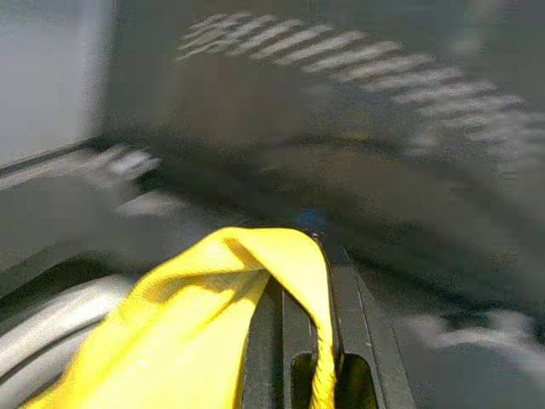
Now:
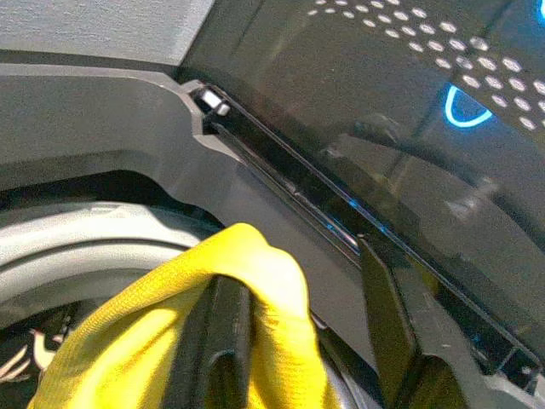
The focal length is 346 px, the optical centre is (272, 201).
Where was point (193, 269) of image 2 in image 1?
on the gripper
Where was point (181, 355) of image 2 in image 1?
on the gripper
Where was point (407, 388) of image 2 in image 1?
on the gripper
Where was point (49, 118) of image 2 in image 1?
out of view
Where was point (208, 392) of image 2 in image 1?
on the gripper
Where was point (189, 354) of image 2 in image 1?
on the gripper
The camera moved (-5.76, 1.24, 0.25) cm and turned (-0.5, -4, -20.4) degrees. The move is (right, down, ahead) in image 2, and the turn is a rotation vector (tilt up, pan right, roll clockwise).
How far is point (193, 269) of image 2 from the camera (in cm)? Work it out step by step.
Same point in image 1: it moves with the camera, so can't triangulate
Depth ≈ 9.3 cm
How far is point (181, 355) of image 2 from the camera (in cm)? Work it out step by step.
Same point in image 1: it moves with the camera, so can't triangulate
Depth ≈ 7.3 cm
